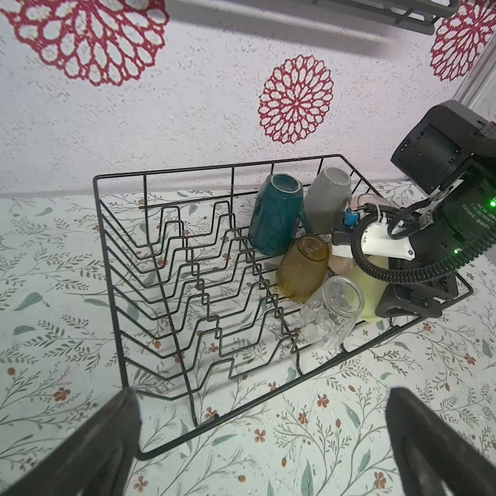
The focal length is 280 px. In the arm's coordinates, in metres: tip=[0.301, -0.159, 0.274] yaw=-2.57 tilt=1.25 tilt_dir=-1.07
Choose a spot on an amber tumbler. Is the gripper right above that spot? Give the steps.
Amber tumbler: at (301, 267)
Spot straight below the gripper: (217, 491)
Error right in the picture ≈ 0.082 m
Error up in the picture ≈ 0.225 m
Picture right, in the arm's axes = (cos(yaw), sin(yaw)) = (cos(-2.57), sin(-2.57)) = (-0.841, -0.541)
Picture up, in the arm's axes = (-sin(yaw), cos(yaw)) = (0.541, -0.841)
Move = error right × picture right + error up × picture up = 0.082 × (-0.841, -0.541) + 0.225 × (0.541, -0.841) = (0.053, -0.234) m
New position = tip + move = (0.301, -0.159) + (0.053, -0.234) = (0.354, -0.393) m
Distance to move = √(0.053² + (-0.234)²) = 0.240 m
Lined up (within 0.02 m)? 0.240 ≥ 0.02, so no
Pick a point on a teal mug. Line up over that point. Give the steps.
Teal mug: at (277, 215)
Spot straight below the gripper: (217, 491)
Error right in the picture ≈ 0.042 m
Error up in the picture ≈ 0.295 m
Picture right, in the arm's axes = (cos(yaw), sin(yaw)) = (cos(-2.57), sin(-2.57)) = (-0.841, -0.541)
Picture up, in the arm's axes = (-sin(yaw), cos(yaw)) = (0.541, -0.841)
Move = error right × picture right + error up × picture up = 0.042 × (-0.841, -0.541) + 0.295 × (0.541, -0.841) = (0.124, -0.271) m
New position = tip + move = (0.301, -0.159) + (0.124, -0.271) = (0.425, -0.430) m
Distance to move = √(0.124² + (-0.271)²) = 0.298 m
Already lined up (within 0.02 m)? 0.298 ≥ 0.02, so no
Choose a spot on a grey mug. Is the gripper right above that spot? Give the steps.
Grey mug: at (326, 201)
Spot straight below the gripper: (217, 491)
Error right in the picture ≈ 0.136 m
Error up in the picture ≈ 0.368 m
Picture right, in the arm's axes = (cos(yaw), sin(yaw)) = (cos(-2.57), sin(-2.57)) = (-0.841, -0.541)
Picture up, in the arm's axes = (-sin(yaw), cos(yaw)) = (0.541, -0.841)
Move = error right × picture right + error up × picture up = 0.136 × (-0.841, -0.541) + 0.368 × (0.541, -0.841) = (0.085, -0.383) m
New position = tip + move = (0.301, -0.159) + (0.085, -0.383) = (0.386, -0.542) m
Distance to move = √(0.085² + (-0.383)²) = 0.392 m
Lined up (within 0.02 m)? 0.392 ≥ 0.02, so no
